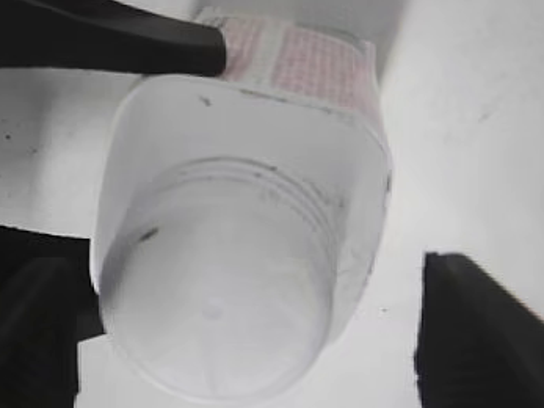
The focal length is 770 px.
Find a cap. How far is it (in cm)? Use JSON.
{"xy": [223, 305], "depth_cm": 12.6}
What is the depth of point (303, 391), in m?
0.285
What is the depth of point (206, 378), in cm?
13.2
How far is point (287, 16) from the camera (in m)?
0.231
